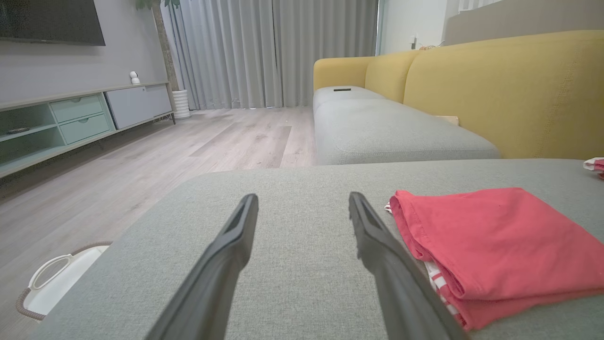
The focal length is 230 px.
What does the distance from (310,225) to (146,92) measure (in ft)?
9.016

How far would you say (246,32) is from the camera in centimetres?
339.9

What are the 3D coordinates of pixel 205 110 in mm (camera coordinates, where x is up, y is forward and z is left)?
(1128, 3733, 1571)

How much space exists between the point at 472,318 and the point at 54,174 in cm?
232.9

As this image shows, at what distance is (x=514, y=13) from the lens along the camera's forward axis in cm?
102.4

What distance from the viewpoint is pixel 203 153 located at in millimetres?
1814

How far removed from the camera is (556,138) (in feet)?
2.039

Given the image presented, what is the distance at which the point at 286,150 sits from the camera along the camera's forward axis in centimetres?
180.8

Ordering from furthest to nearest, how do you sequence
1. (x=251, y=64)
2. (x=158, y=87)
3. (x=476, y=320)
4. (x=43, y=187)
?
(x=251, y=64), (x=158, y=87), (x=43, y=187), (x=476, y=320)

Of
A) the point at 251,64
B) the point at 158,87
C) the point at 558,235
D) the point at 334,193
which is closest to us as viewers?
the point at 558,235

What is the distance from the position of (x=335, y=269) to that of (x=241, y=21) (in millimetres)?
4036

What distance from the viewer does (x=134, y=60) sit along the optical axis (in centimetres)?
261.9

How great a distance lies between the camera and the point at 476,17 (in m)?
1.288

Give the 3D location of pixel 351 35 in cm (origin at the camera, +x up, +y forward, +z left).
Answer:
(215.4, 338.2, -74.6)

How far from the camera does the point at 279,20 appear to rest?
3.319 m

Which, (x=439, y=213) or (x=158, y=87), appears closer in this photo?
(x=439, y=213)

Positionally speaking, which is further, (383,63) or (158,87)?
(158,87)

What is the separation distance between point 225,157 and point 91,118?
3.652ft

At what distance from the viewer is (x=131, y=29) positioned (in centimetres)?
255.5

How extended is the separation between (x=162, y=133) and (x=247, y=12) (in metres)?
2.213

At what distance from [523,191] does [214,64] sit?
4.131m

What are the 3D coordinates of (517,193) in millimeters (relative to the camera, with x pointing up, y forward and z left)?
(-19, 306, -298)

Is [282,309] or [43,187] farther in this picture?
[43,187]
